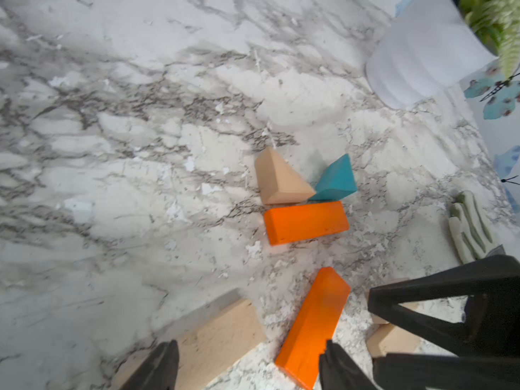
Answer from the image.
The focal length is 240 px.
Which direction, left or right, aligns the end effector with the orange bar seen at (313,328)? right
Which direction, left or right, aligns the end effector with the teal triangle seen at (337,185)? right
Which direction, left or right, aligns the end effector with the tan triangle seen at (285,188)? right
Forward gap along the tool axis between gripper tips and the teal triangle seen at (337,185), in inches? about 5.9 inches
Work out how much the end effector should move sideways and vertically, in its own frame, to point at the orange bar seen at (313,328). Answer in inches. right 2.1 inches, then down 2.8 inches
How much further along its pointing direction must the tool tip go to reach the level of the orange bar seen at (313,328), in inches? about 2.6 inches
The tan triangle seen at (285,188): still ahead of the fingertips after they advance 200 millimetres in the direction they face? no
